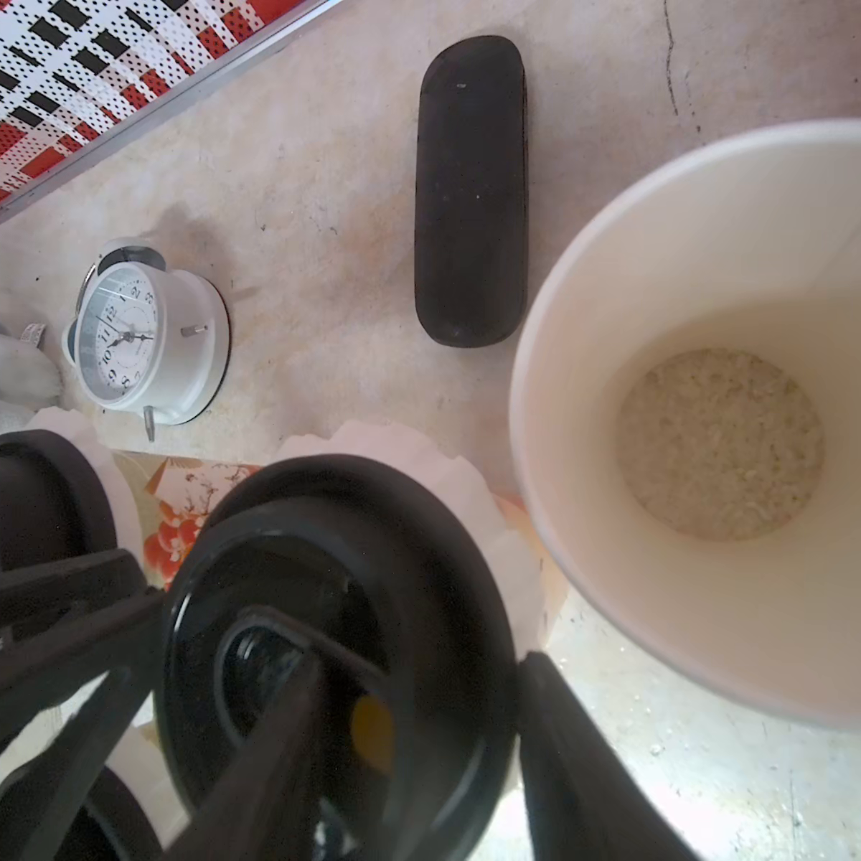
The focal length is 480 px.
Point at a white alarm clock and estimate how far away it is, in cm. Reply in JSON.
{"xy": [143, 336], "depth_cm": 35.3}
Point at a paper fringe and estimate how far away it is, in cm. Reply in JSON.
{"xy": [75, 425], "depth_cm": 17.6}
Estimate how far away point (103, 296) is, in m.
0.377
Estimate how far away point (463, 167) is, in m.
0.264
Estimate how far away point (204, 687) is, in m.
0.107
